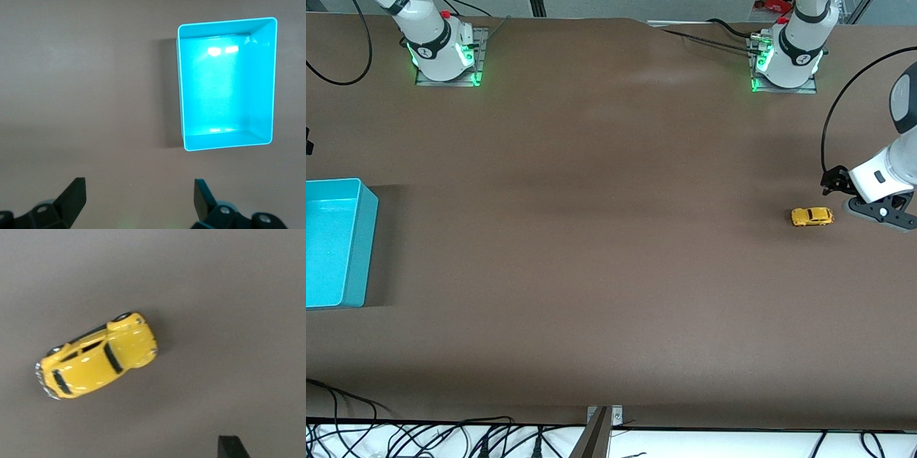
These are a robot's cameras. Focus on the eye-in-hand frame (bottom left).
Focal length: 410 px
Prompt: How wide is the car located at (98, 355) where the fingers would close on it?
Response: about 5 centimeters

Prompt: How long is the car located at (98, 355), measured along its longest visible side?
Response: about 11 centimeters

Prompt: Please report the distance between the lens and the car located at (98, 355).
Response: about 34 centimeters

